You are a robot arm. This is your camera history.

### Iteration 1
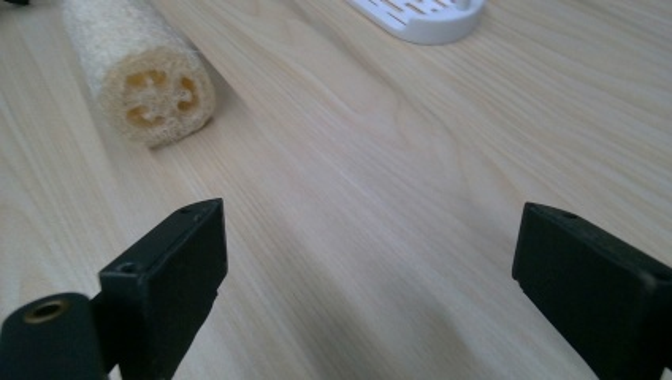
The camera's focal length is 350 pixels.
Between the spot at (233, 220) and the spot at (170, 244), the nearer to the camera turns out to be the spot at (170, 244).
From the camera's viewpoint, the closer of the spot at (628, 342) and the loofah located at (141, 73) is the spot at (628, 342).
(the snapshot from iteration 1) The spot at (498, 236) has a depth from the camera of 5.7 inches.
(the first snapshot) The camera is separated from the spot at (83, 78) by 8.0 inches.

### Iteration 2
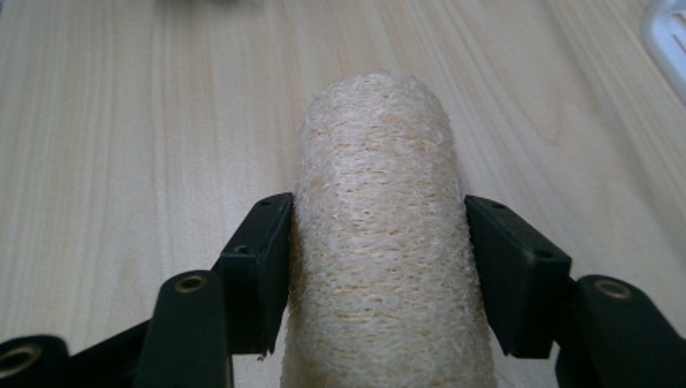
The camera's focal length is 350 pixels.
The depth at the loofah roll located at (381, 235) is 2.5 inches.
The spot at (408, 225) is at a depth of 2.6 inches.

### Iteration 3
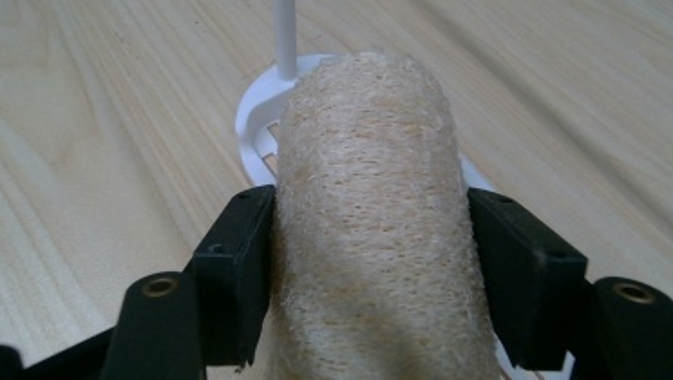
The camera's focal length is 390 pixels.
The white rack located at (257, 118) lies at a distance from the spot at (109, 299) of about 3.2 inches.

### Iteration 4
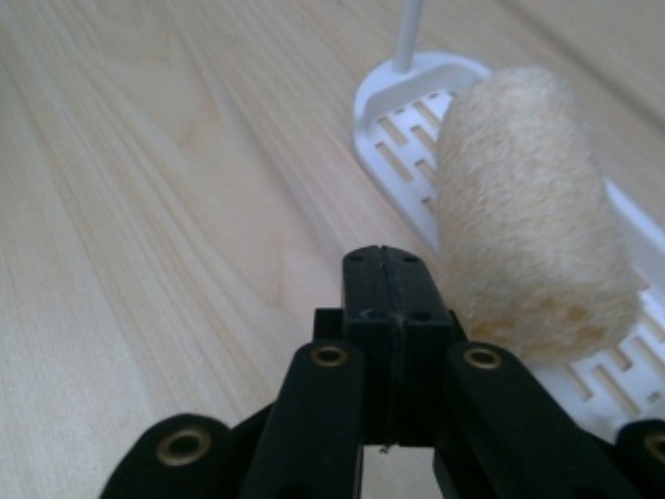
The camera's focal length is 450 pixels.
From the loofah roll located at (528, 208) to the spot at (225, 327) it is 3.9 inches.
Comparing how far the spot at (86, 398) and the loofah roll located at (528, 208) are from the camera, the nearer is the loofah roll located at (528, 208).
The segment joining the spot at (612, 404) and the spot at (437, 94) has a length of 5.4 inches.
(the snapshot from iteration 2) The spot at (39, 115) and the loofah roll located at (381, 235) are 6.9 inches apart.

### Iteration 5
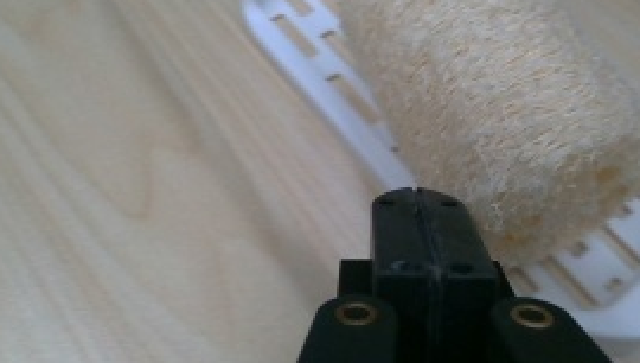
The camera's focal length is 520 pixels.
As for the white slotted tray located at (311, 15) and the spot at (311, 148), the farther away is the white slotted tray located at (311, 15).

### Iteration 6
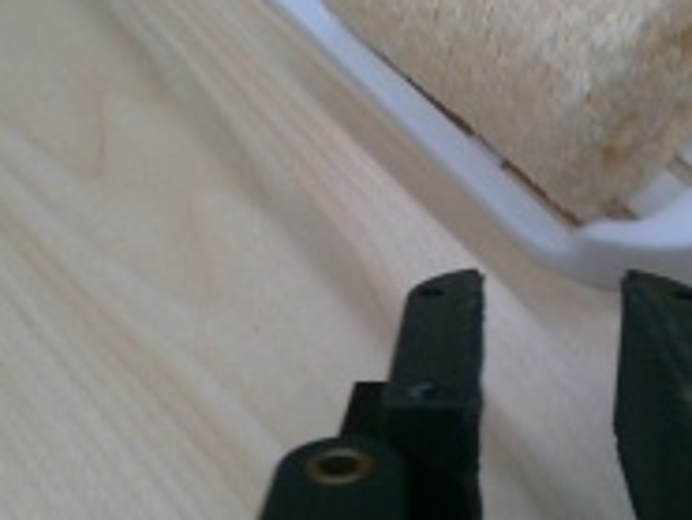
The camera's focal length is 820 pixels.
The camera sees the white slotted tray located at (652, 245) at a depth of 5.5 inches.
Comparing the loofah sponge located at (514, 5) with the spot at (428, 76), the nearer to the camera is the loofah sponge located at (514, 5).
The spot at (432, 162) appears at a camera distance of 6.9 inches.
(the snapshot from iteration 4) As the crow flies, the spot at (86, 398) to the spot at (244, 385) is 1.9 inches.
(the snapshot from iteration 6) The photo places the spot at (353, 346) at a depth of 6.1 inches.
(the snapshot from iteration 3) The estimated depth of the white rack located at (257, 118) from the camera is 6.0 inches.
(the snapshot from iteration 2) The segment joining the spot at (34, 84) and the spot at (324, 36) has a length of 5.4 inches.
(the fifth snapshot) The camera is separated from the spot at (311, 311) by 5.0 inches.
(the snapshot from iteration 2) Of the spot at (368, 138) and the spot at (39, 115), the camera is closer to the spot at (368, 138).
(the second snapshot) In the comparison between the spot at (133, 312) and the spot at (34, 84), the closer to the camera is the spot at (133, 312).
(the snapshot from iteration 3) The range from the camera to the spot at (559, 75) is 7.4 inches.
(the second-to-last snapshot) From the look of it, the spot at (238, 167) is 5.8 inches from the camera.
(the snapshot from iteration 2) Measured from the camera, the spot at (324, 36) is 6.5 inches away.
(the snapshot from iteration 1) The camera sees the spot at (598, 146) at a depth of 6.6 inches.
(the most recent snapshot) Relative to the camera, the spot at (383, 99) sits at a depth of 7.1 inches.
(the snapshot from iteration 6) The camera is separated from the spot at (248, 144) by 7.2 inches.
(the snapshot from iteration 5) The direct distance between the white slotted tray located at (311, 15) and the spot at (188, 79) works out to 1.8 inches.
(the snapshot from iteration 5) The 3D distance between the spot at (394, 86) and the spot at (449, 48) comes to 0.6 inches.
